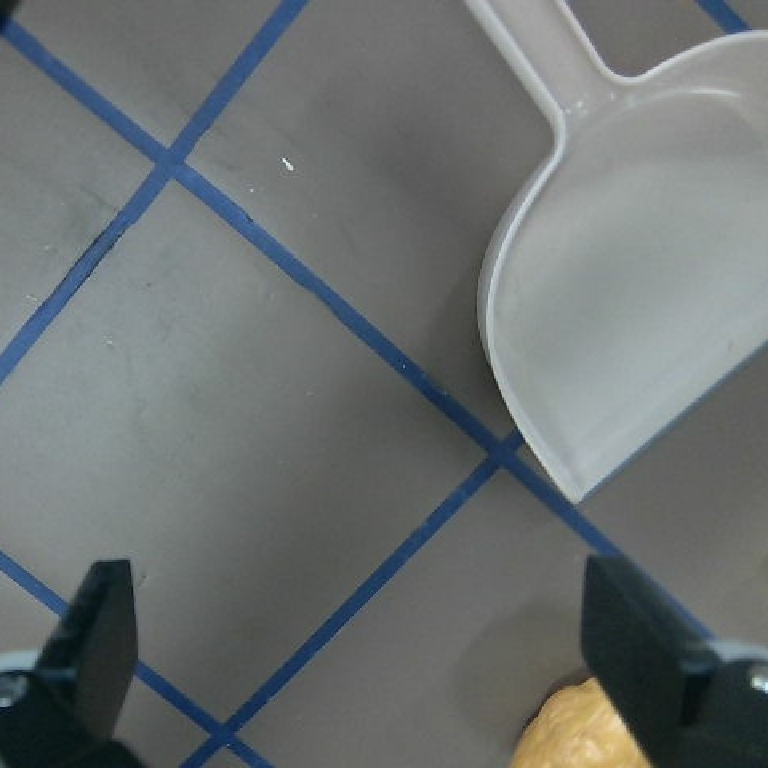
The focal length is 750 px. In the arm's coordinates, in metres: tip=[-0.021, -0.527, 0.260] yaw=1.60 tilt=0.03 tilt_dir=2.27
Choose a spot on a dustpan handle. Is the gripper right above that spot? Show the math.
Dustpan handle: pixel (538, 36)
Spot straight below the gripper: (324, 366)
Offset right in the image ≈ 0.088 m
Offset up in the image ≈ 0.149 m
Image right, in the arm's axes = (cos(yaw), sin(yaw)) = (cos(1.60), sin(1.60)) = (-0.029, 1.000)
Image up, in the arm's axes = (-sin(yaw), cos(yaw)) = (-1.000, -0.029)
Move = offset right × image right + offset up × image up = 0.088 × (-0.029, 1.000) + 0.149 × (-1.000, -0.029) = (-0.152, 0.084) m
New position = tip + move = (-0.021, -0.527) + (-0.152, 0.084) = (-0.173, -0.443) m
Distance to move = √((-0.152)² + 0.084²) = 0.174 m
Lined up (within 0.02 m)? 0.174 ≥ 0.02, so no
